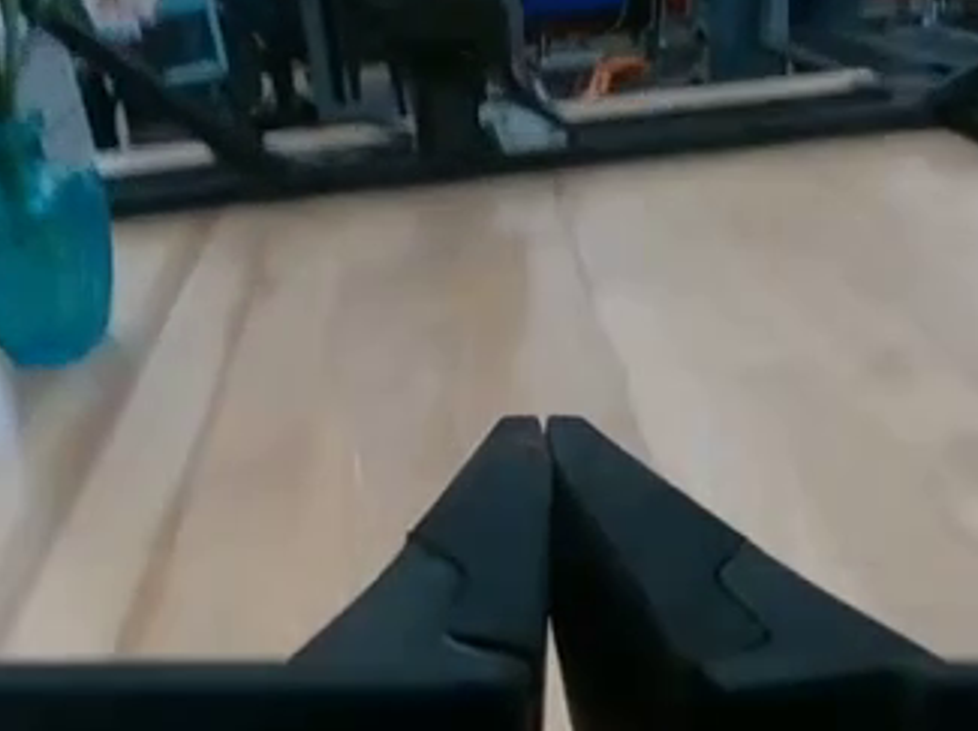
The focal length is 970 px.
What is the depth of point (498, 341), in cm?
48.7
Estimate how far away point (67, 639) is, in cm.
32.7
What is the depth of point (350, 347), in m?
0.497
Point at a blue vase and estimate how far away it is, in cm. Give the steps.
Position in the image: (25, 209)
Endpoints: (24, 118), (24, 365)
Apparent size = 365 - 118 = 247 px
Physical size ≈ 12.9 cm
Depth = focal length * physical size / apparent size = 970 * 12.9 / 247 = 50.7 cm
